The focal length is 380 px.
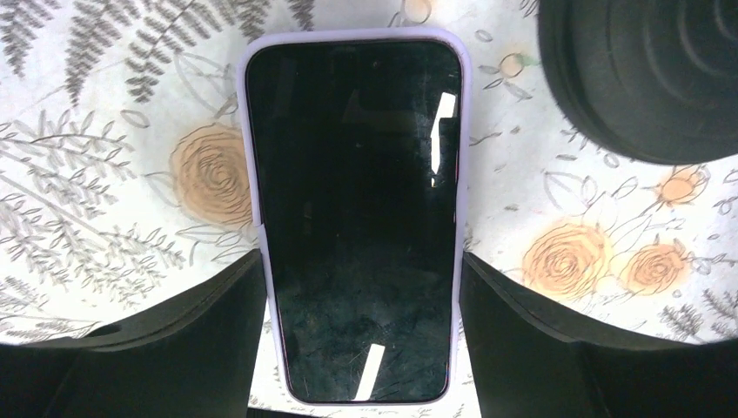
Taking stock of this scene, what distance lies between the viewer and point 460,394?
7.35 inches

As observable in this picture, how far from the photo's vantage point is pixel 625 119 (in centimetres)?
12.6

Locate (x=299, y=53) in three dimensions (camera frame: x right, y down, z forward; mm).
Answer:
(-22, -50, 116)

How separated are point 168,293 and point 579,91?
176 millimetres

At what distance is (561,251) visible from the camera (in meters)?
0.160

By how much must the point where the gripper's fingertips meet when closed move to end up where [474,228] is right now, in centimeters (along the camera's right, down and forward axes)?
(4.5, -1.2, 0.5)

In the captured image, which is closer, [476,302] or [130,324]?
[130,324]

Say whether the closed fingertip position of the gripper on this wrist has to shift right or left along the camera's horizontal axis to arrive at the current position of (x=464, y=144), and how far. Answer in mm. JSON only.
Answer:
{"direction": "right", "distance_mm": 34}

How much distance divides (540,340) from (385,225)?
0.070m

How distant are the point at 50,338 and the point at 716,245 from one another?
0.297m

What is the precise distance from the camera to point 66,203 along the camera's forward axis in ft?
0.464

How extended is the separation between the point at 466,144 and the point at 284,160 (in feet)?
0.204

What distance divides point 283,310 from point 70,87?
109 millimetres

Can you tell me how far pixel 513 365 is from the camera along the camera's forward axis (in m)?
0.092

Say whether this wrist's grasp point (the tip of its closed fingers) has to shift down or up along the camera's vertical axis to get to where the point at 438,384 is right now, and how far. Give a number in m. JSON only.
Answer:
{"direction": "down", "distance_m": 0.055}

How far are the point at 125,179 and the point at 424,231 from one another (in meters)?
0.114

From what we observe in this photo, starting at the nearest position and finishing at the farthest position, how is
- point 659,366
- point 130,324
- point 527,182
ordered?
point 659,366, point 130,324, point 527,182

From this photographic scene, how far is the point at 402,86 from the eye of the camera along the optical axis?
12.0 cm

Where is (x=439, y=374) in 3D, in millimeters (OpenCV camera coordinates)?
(29, 68, 158)

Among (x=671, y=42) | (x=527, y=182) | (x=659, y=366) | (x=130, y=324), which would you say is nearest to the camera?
(x=659, y=366)

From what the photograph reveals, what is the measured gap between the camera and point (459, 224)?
0.136 m

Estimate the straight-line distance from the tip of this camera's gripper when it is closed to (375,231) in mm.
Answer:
17

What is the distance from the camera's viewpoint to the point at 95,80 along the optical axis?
12.7 cm

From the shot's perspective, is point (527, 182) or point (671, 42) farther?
point (527, 182)

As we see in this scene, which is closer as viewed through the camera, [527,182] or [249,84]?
[249,84]

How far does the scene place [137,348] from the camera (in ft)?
0.205

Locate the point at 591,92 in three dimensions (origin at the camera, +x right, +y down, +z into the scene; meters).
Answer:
(0.074, -0.040, 0.124)
